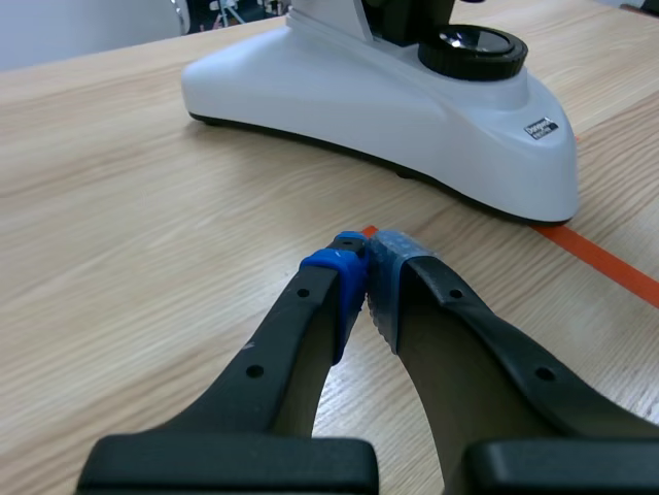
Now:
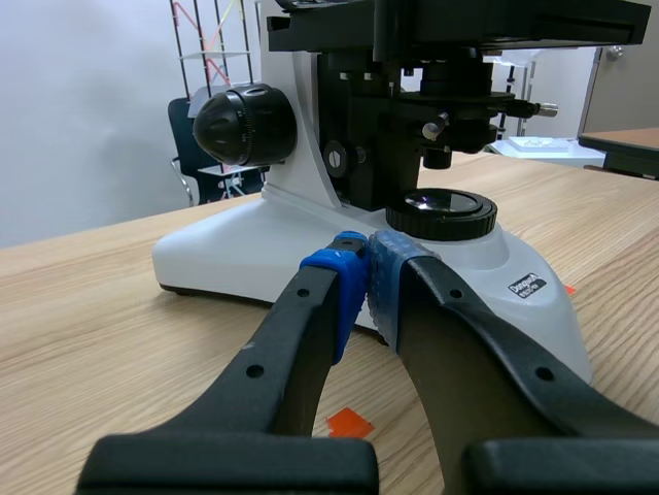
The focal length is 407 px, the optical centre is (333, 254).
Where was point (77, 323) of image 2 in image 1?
[118, 148]
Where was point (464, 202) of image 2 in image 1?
[497, 42]
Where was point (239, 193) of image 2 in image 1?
[234, 16]
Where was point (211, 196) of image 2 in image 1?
[205, 18]
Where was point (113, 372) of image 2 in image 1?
[165, 191]
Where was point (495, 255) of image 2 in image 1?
[517, 98]
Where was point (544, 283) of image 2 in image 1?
[556, 126]
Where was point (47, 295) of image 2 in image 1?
[80, 121]
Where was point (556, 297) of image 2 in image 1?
[564, 141]
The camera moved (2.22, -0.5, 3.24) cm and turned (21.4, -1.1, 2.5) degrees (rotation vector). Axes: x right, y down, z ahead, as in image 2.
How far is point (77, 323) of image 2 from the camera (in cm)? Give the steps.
Same point in image 1: (118, 148)
Lens distortion: small
Corrected for the turn = (118, 148) rotated by (-21.4, 1.1, -2.5) degrees = (131, 312)
Shift in x = 131 − 77 = 54 px
Pixels from centre = 131 − 333 = -202 px
Depth = (focal length × move right − pixels from centre × move ahead) ÷ shift = (407 × 2.22 − (-202) × 3.24) ÷ 54 = (903.54 − (-654.48)) ÷ 54 = 1558.02 ÷ 54 = 28.9 cm
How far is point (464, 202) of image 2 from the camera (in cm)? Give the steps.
Same point in image 1: (497, 42)
Lens distortion: small
Corrected for the turn = (497, 42) rotated by (-21.4, 1.1, -2.5) degrees = (482, 203)
Shift in x = 482 − 464 = 18 px
Pixels from centre = 482 − 333 = 149 px
Depth = (focal length × move right − pixels from centre × move ahead) ÷ shift = (407 × 2.22 − 149 × 3.24) ÷ 18 = (903.54 − 482.76) ÷ 18 = 420.78 ÷ 18 = 23.4 cm
